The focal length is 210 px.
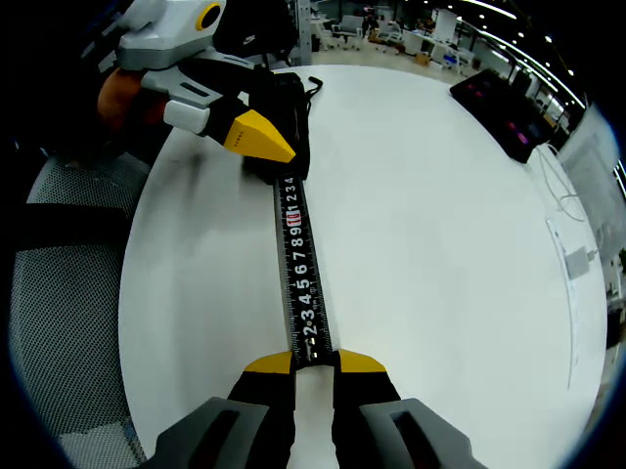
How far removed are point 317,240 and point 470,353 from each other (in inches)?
6.27

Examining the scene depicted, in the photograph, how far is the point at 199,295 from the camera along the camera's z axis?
146 millimetres

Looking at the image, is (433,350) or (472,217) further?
(472,217)

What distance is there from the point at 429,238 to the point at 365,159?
0.101 metres

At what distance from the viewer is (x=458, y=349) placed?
11.9cm

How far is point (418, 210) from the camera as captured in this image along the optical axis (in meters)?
0.167

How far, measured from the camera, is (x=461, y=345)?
0.120m

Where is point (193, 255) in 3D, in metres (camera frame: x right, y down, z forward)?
(-0.106, 0.005, 0.159)

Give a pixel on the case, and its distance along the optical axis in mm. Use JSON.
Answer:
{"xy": [282, 103], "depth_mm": 129}

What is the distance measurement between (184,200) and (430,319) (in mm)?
254

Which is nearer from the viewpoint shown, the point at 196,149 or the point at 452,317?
the point at 452,317

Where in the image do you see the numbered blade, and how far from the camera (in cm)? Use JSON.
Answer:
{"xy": [299, 263], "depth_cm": 12.7}

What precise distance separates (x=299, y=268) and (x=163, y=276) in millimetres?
133

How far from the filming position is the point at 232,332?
13.4 centimetres

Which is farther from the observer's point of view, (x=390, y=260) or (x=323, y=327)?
(x=390, y=260)

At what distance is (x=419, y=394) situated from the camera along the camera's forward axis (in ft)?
0.359

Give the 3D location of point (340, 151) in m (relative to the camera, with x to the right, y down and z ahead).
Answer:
(0.027, -0.102, 0.198)

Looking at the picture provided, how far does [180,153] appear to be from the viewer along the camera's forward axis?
0.221 metres

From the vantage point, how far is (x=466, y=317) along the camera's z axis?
0.128 m
